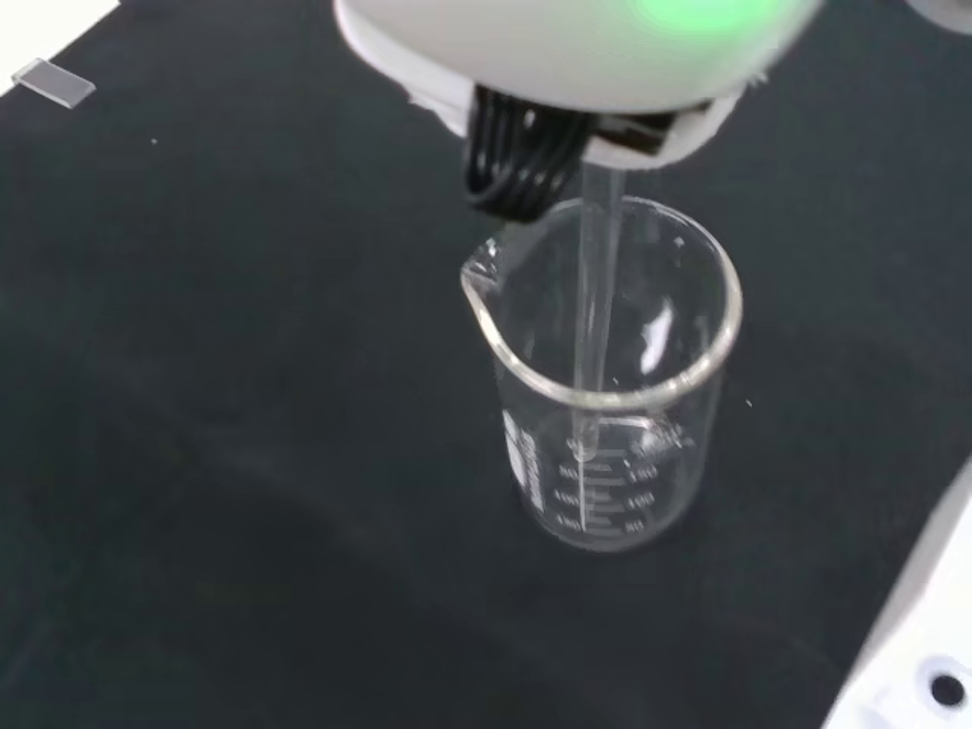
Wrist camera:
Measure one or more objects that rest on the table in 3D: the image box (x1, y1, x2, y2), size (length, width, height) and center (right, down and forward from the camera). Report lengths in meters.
- clear glass beaker: [462, 196, 743, 551], [0.066, 0.065, 0.098], [0.035, 0.010, 0.279] m

